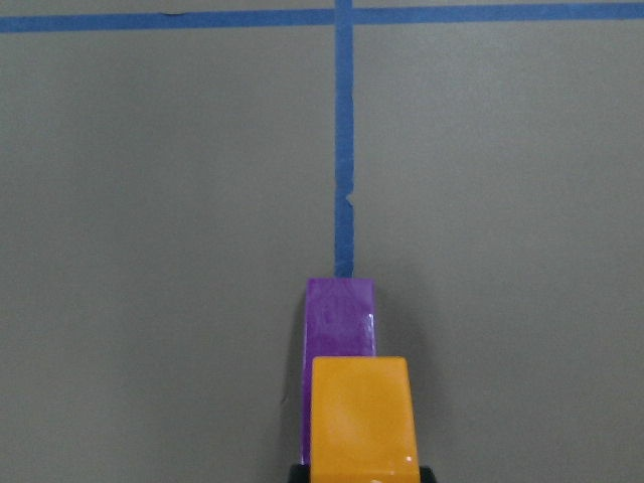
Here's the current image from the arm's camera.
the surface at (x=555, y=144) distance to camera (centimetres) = 24.0
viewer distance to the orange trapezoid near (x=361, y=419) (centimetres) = 14.7
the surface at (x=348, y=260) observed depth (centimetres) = 23.4
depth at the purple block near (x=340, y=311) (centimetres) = 20.1
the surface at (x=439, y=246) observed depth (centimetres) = 23.4
